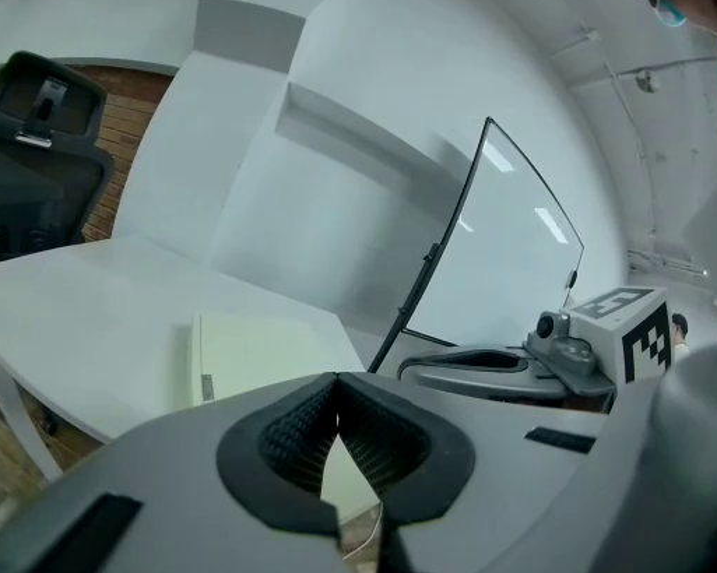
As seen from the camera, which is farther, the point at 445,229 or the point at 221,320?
the point at 445,229

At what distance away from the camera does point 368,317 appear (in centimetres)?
102.9

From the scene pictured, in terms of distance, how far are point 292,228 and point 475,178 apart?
2.381 feet

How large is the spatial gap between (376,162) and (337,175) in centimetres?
18.5

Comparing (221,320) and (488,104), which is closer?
(221,320)

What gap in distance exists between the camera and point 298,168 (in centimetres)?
74.7

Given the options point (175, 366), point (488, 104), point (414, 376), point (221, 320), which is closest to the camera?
point (414, 376)

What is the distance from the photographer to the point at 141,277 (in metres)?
0.33

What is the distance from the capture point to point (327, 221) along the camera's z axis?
0.84 m

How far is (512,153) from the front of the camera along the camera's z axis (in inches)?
27.00

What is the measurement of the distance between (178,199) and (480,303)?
1.18 metres

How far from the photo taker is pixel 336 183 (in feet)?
2.65

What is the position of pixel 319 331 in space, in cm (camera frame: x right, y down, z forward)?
(-10.8, 12.9, 58.1)

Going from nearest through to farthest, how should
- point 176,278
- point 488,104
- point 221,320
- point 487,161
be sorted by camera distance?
point 221,320
point 176,278
point 487,161
point 488,104

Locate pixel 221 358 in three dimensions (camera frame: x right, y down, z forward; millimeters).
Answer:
(-166, 92, 223)

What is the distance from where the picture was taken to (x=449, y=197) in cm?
96.9

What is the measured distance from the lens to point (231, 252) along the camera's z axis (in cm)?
75.7

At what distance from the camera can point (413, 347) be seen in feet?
3.74

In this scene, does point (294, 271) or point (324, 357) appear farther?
point (294, 271)

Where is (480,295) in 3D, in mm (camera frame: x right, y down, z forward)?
(493, 41, 810)

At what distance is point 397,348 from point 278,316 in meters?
0.75

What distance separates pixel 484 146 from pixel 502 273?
51.1 centimetres

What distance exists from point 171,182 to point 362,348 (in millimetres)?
1080
